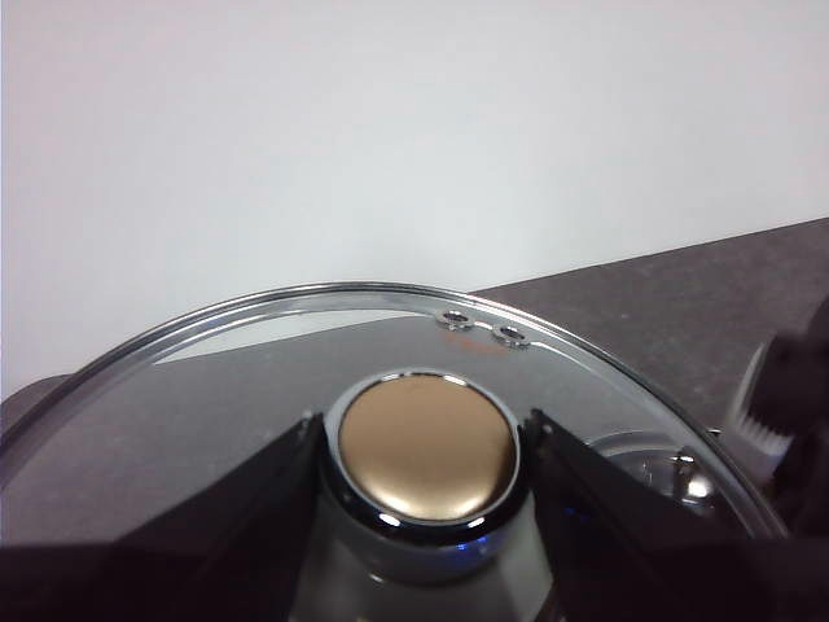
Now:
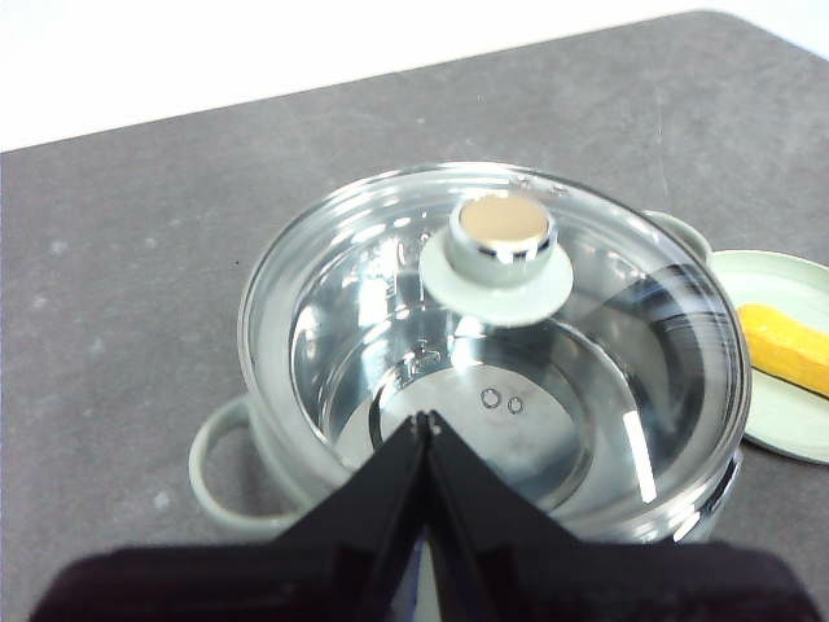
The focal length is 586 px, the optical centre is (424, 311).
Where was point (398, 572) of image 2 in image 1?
on the gripper
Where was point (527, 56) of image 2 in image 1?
[732, 250]
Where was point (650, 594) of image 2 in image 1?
on the gripper
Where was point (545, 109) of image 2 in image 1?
[753, 309]
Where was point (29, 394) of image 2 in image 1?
hidden
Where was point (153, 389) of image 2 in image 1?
hidden
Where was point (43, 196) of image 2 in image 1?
hidden
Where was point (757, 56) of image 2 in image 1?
out of view
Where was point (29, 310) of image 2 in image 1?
hidden
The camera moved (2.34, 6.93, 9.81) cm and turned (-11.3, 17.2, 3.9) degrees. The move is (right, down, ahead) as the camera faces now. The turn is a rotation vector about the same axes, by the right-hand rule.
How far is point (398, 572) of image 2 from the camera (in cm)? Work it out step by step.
Same point in image 1: it moves with the camera, so can't triangulate
Depth ≈ 9.4 cm
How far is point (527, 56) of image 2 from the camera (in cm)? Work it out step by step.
Same point in image 1: (732, 250)
Lens distortion: small
Corrected for the turn = (732, 250) rotated by (11.3, -17.2, -3.9) degrees = (532, 127)
Shift in y = 127 − 56 = 71 px
Pixels from centre = 127 − 311 = -184 px
Depth = (focal length × move down − pixels from centre × move ahead) / shift = (586 × 6.93 − (-184) × 9.81) / 71 = (4060.98 − (-1805.04)) / 71 = 5866.02 / 71 = 82.6 cm
